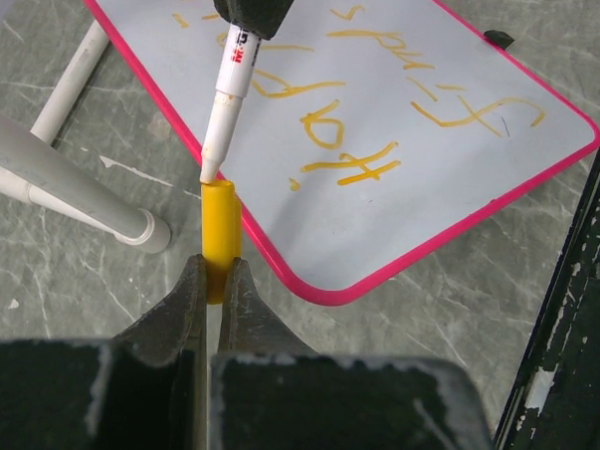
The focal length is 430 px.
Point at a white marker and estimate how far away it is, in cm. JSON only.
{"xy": [241, 41], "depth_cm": 12.0}
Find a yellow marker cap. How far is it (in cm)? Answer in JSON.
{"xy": [220, 204], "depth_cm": 13.5}
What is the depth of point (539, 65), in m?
0.371
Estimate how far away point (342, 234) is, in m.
0.207
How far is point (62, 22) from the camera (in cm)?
55.9
